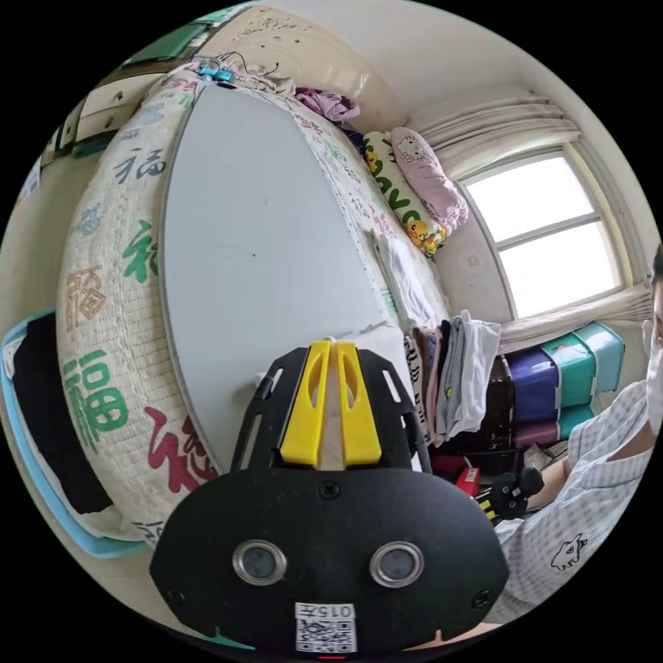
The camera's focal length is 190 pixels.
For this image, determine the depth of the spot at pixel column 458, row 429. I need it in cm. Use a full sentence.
Along the camera's viewing axis, the spot at pixel column 458, row 429 is 42.0 cm out.
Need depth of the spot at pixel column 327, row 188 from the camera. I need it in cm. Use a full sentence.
Measured from the camera, the spot at pixel column 327, row 188 is 39.7 cm away.
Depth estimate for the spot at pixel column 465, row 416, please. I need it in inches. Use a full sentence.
Relative to the camera, the spot at pixel column 465, row 416 sits at a depth of 16.0 in.
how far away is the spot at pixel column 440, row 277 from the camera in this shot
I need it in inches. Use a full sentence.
The spot at pixel column 440, row 277 has a depth from the camera of 47.9 in.
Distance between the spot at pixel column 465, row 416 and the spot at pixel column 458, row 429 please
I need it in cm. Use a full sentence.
The distance of the spot at pixel column 465, row 416 from the spot at pixel column 458, row 429 is about 4.4 cm.
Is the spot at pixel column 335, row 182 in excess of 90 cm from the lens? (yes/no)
No
